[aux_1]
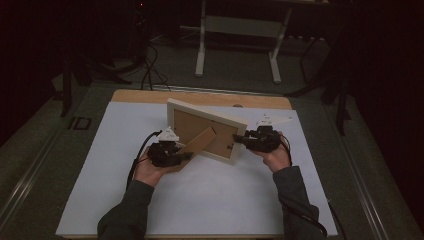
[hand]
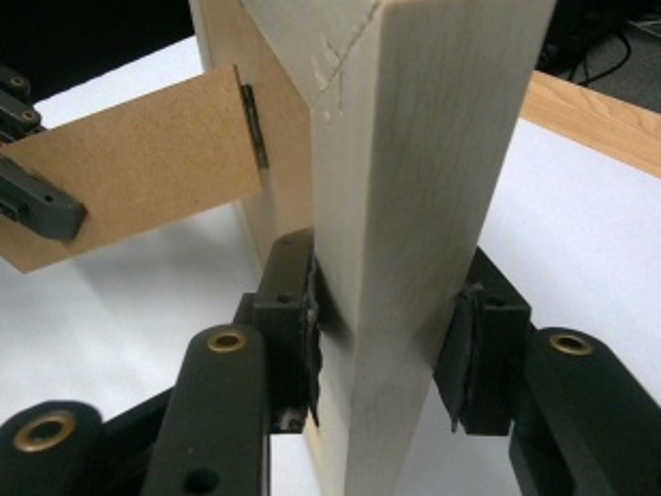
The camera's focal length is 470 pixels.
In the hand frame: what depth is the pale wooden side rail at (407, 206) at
6.4 cm
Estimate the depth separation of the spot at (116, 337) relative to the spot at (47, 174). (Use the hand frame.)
7.0 cm
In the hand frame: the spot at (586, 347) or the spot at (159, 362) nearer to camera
the spot at (586, 347)
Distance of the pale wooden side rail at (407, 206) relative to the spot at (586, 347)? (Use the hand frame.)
3.5 cm
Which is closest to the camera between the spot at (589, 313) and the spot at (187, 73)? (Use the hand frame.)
the spot at (589, 313)
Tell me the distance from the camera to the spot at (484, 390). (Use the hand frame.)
7.8 cm
